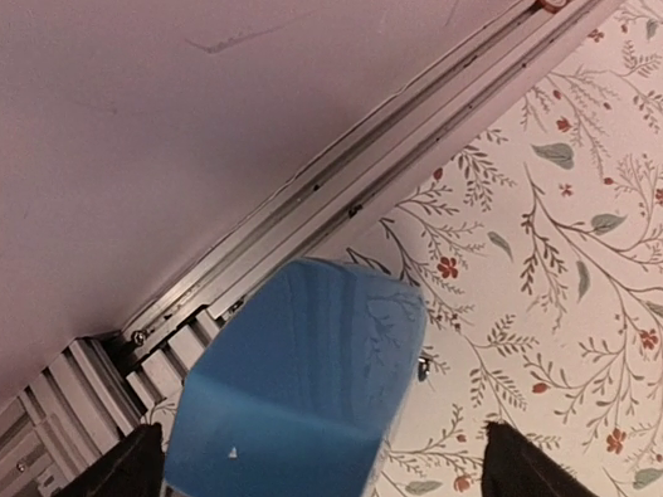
The distance separating the metronome from the fingertips is 3.1 centimeters.
The remaining forward travel before the fingers are even with the aluminium rail is 24.8 centimeters.
The horizontal and vertical correction to target the aluminium rail is 7.6 centimeters right and 2.8 centimeters up.
